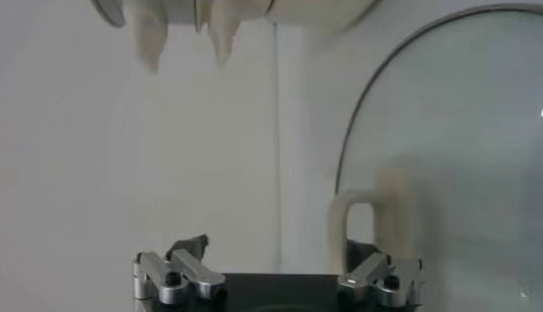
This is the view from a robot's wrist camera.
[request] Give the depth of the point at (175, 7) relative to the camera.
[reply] 24.0 centimeters
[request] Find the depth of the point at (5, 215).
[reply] 53.6 centimeters
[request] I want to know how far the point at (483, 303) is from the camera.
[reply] 18.6 centimeters
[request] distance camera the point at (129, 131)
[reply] 57.2 centimeters
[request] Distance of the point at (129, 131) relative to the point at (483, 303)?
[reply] 54.7 centimeters
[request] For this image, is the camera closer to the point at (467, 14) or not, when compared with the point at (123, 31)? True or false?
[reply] True
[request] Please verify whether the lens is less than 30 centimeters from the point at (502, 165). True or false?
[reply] True
